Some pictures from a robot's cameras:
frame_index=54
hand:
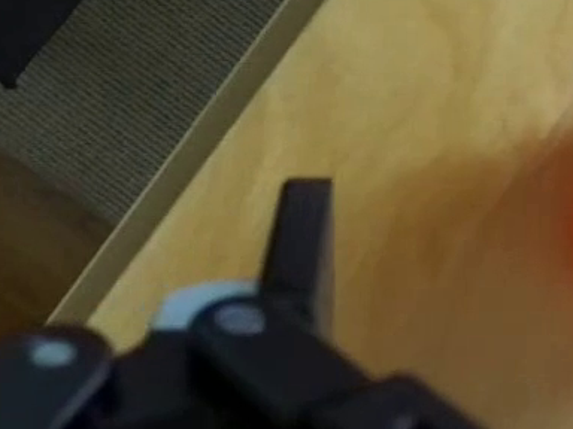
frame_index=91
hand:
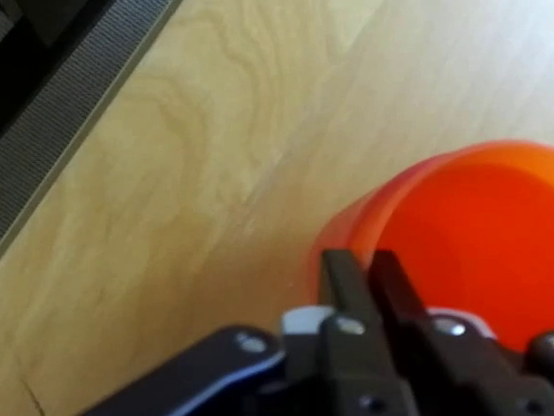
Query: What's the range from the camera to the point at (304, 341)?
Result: 0.131 m or so.
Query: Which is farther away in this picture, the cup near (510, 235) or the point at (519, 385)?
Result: The cup near (510, 235), I'd say.
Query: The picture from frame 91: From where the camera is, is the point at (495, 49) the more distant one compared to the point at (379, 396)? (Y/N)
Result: Y
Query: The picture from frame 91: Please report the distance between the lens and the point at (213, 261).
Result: That's 0.279 m.
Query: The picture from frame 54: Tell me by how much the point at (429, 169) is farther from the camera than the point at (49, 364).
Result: Looks like 0.165 m.
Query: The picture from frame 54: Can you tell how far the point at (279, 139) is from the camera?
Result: It's about 0.276 m away.
